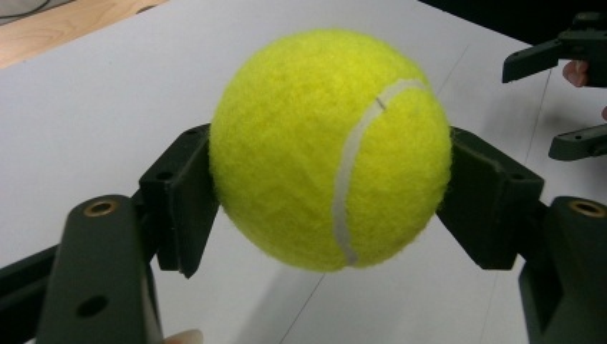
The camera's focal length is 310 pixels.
### Find how much deeper the spot at [467, 261] is than the spot at [275, 91] in this image. I need it in m. Just the number.
0.129

### Depth estimate for the spot at [12, 188], please. I need it in m. Just the number.
0.191

### Distance of the spot at [338, 294] from the lens, in m? Just the number.
0.177

### Roughly how much farther back than the ball located at [329, 146] is the spot at [115, 164], in m? Just the number.
0.140

### Say the depth of the spot at [508, 89]. I need it in m. Just the number.
0.330

### Find the distance between the spot at [42, 139] and the camera. I need it in m. Just the number.
0.215

